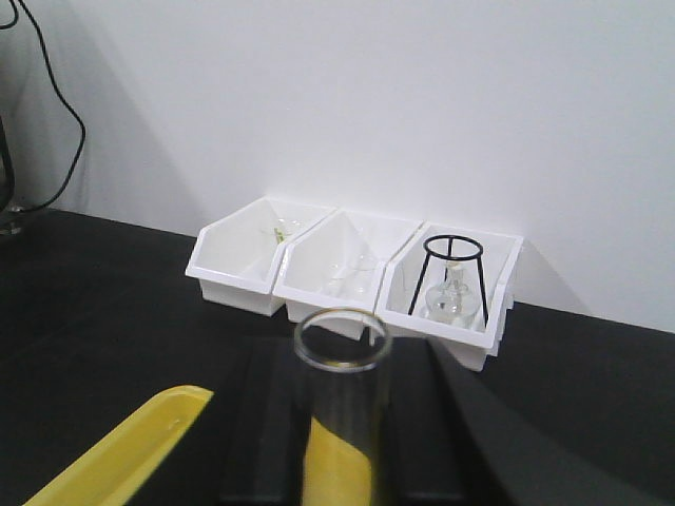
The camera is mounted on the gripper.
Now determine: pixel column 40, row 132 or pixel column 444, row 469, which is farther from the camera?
pixel column 40, row 132
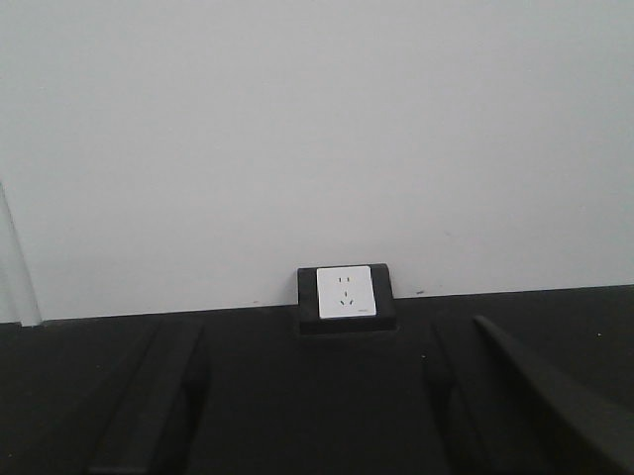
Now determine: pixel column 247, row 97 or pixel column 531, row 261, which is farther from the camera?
pixel column 531, row 261
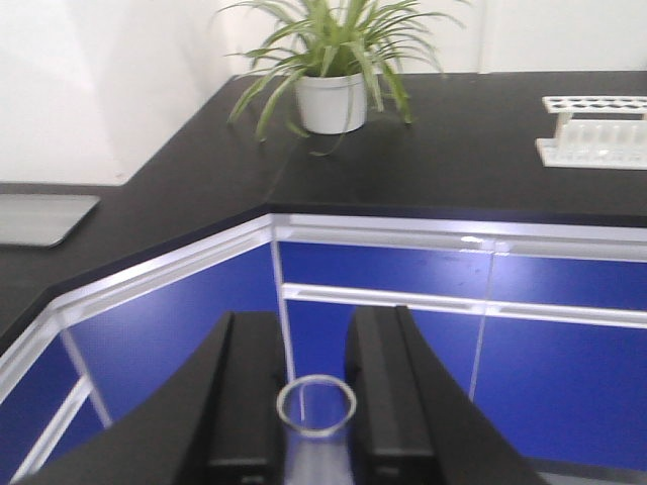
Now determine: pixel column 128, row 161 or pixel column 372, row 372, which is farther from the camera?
pixel column 128, row 161
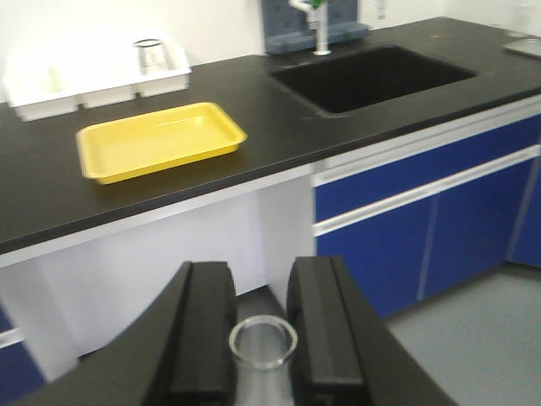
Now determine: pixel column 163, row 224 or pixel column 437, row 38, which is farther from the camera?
pixel column 437, row 38
